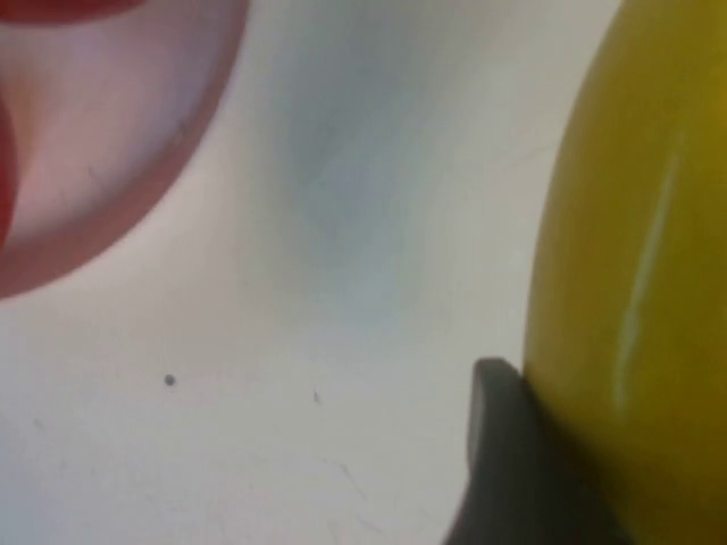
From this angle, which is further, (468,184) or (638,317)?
(468,184)

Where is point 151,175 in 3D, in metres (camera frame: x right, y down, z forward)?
(-0.063, -0.034, 0.209)

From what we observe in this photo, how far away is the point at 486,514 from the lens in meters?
0.072

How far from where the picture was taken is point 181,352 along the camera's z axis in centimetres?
21.9

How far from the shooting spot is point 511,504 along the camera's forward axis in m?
0.074

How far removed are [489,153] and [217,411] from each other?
11.6 cm

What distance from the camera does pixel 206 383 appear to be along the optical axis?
0.719 ft

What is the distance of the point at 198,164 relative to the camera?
20.7 cm

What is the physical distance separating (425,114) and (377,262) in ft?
0.150

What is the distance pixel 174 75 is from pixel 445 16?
80 mm

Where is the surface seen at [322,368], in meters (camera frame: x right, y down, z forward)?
(-0.012, 0.025, 0.214)

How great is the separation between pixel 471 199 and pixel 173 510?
138 millimetres

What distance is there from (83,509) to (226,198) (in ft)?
0.377

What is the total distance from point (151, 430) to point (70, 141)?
9.4cm

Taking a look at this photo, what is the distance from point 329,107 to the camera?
20.4cm

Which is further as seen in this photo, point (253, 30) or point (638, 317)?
point (253, 30)

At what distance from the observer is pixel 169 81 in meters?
0.203

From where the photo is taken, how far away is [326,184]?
0.679 feet

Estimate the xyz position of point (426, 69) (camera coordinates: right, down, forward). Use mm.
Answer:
(19, -62, 198)

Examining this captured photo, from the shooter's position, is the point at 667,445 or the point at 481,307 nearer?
the point at 667,445

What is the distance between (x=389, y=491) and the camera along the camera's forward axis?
0.714 ft
